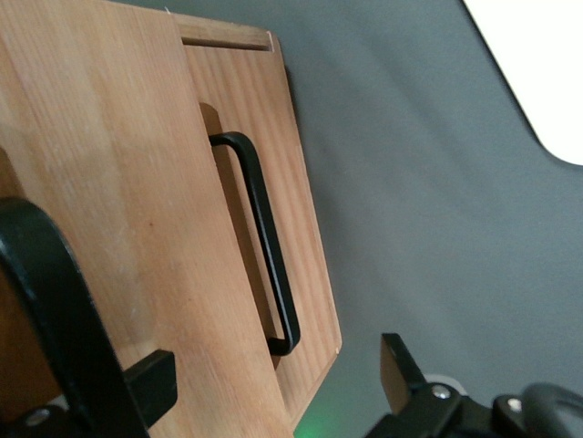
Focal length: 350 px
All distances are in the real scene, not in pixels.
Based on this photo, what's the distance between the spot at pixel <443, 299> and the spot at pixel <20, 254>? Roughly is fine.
It comes to 334 mm.
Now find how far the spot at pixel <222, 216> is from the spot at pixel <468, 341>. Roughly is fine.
It comes to 277 mm.
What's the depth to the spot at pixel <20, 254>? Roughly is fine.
Around 68 mm.
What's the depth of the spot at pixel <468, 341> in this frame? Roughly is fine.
Somewhere near 334 mm.
